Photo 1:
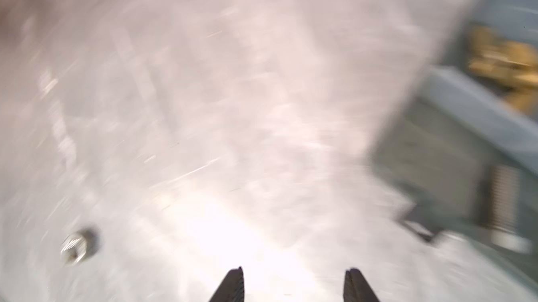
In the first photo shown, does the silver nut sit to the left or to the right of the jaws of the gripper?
Left

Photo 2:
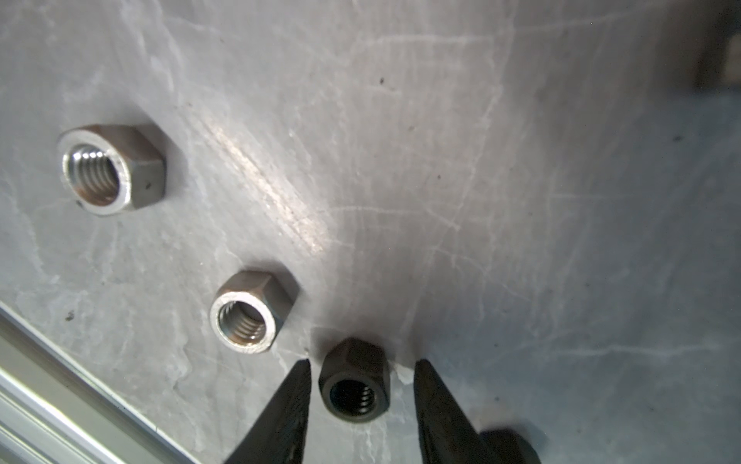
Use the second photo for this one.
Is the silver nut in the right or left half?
Left

